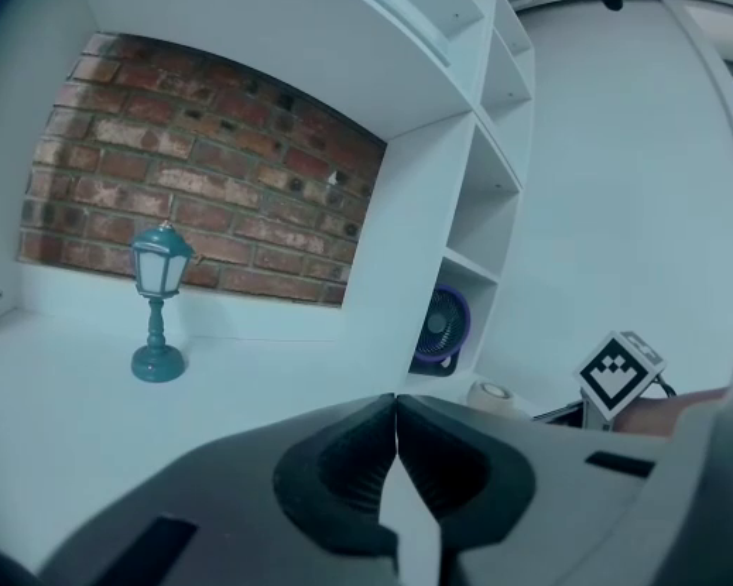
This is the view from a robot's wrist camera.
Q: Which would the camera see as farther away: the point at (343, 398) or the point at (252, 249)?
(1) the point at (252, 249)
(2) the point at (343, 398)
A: (1) the point at (252, 249)
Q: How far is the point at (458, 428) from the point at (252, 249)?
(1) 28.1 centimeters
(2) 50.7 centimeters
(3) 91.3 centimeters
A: (2) 50.7 centimeters
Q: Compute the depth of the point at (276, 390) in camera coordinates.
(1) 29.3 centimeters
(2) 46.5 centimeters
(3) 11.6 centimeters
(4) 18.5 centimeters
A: (1) 29.3 centimeters
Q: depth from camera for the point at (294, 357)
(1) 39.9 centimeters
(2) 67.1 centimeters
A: (1) 39.9 centimeters
